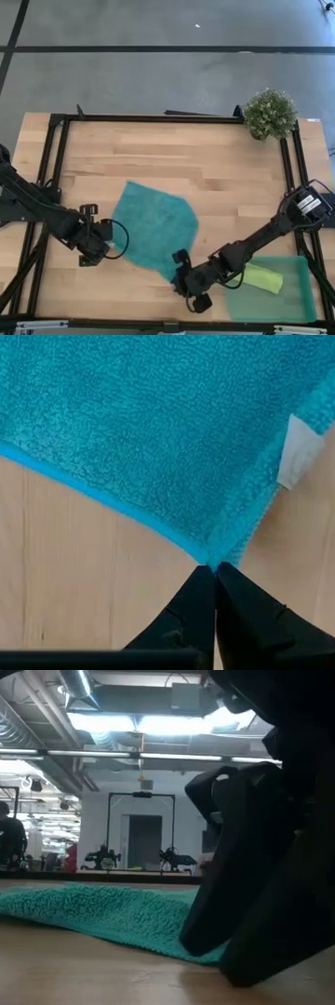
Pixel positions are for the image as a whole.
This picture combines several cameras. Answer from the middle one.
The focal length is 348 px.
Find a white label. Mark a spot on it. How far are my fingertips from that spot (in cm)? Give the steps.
Where the fingertips would meet: pixel (205, 582), depth: about 11.0 cm
White label: pixel (299, 450), depth: about 13.5 cm
Forward = object depth - fingertip depth = 13.5 - 11.0 = 2.5 cm
Right of the fingertips: about 3.9 cm
Down from the fingertips: about -4.7 cm
Distance = sqrt(forward^2 + right^2 + down^2) = sqrt(2.5^2 + 3.9^2 + (-4.7)^2) = 6.6 cm
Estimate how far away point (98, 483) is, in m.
0.151
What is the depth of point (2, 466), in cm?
15.9
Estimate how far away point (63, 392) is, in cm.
14.5
